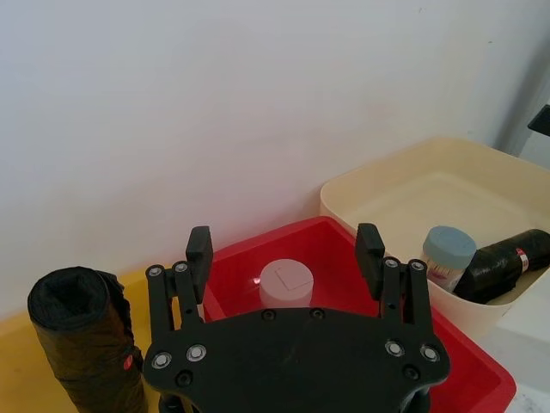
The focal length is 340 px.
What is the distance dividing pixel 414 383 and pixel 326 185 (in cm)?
38.7

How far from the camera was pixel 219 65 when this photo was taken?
0.29 meters

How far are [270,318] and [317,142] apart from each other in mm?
338

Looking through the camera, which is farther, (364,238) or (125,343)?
(125,343)

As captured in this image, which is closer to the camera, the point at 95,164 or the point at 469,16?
the point at 95,164

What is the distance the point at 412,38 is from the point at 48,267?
487mm

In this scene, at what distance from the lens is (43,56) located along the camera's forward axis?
0.694 feet

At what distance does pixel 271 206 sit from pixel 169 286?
0.29 m

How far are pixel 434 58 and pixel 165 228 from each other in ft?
1.47

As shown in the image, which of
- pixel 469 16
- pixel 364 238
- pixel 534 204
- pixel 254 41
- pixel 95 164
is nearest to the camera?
pixel 364 238

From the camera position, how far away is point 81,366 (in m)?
0.20

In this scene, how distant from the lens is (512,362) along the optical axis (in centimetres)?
36.2

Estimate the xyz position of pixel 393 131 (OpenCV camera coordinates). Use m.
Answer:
(0.185, -0.118, 0.523)

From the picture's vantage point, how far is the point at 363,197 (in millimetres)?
545

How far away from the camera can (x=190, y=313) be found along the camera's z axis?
132 millimetres

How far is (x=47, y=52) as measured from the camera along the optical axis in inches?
8.34

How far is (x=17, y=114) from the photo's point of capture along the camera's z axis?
0.21 meters

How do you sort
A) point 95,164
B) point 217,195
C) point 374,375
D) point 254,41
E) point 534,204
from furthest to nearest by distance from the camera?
1. point 534,204
2. point 217,195
3. point 254,41
4. point 95,164
5. point 374,375

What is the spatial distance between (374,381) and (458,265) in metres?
0.30

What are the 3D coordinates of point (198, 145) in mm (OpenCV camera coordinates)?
(-70, -58, 317)

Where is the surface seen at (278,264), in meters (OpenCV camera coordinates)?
(0.005, 0.055, 0.331)

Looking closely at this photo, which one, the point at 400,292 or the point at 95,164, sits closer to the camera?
the point at 400,292

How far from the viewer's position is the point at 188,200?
1.107 ft
